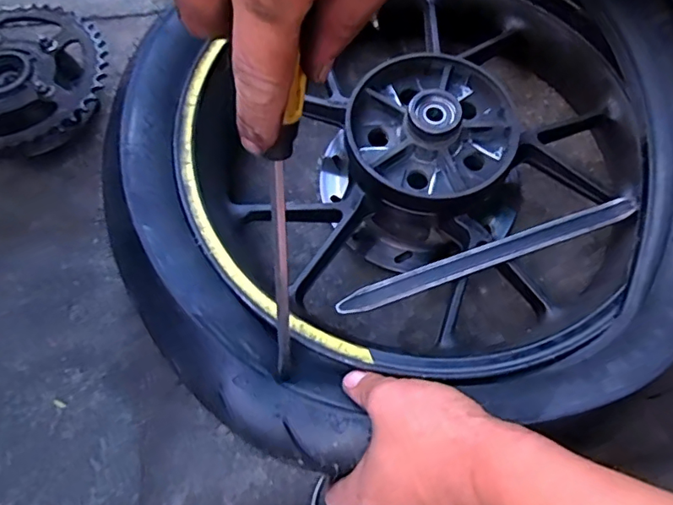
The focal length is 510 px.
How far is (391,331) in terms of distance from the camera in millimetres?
503

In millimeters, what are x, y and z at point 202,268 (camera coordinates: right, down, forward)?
(-103, 13, 403)

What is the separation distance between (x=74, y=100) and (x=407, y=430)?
0.495 meters

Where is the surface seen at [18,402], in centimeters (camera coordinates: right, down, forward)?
(-29.8, 14.2, 50.6)

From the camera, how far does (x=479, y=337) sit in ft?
1.634

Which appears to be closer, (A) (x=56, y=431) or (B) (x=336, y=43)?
(B) (x=336, y=43)

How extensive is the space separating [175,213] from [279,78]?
0.808 ft

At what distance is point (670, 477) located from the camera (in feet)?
1.431

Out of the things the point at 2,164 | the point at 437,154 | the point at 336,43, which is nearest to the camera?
the point at 336,43

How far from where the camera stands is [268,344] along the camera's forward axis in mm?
380

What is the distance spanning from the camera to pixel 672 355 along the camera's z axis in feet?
1.053

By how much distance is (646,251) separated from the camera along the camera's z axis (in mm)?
373

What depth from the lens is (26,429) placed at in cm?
49.6

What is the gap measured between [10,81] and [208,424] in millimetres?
434

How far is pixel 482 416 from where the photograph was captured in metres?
0.284

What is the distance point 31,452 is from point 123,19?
53.6cm

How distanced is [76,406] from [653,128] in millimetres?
579

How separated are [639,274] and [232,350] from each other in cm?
30.9

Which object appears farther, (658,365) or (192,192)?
(192,192)

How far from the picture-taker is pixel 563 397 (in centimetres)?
32.9

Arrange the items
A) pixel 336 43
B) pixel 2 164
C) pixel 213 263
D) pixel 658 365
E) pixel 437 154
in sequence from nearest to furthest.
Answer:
pixel 336 43 → pixel 658 365 → pixel 213 263 → pixel 437 154 → pixel 2 164

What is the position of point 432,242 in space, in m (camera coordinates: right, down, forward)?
(0.102, -0.010, 0.526)

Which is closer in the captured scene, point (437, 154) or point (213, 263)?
point (213, 263)
